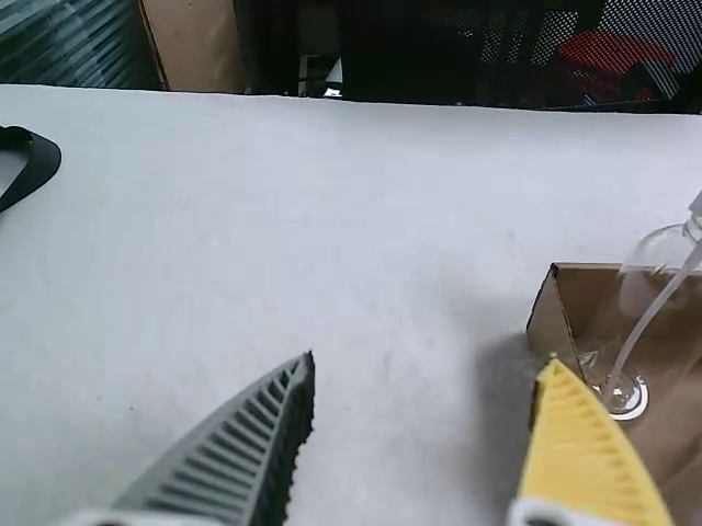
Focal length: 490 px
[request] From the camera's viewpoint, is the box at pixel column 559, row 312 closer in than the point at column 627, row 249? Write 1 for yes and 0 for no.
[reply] 1
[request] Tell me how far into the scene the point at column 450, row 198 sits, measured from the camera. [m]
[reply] 0.357 meters
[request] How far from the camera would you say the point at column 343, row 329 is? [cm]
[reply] 27.2 centimeters
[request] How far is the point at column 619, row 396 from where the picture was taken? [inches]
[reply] 9.1 inches
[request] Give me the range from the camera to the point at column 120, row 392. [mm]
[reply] 243 millimeters
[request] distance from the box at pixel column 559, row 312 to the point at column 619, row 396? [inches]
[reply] 1.9 inches
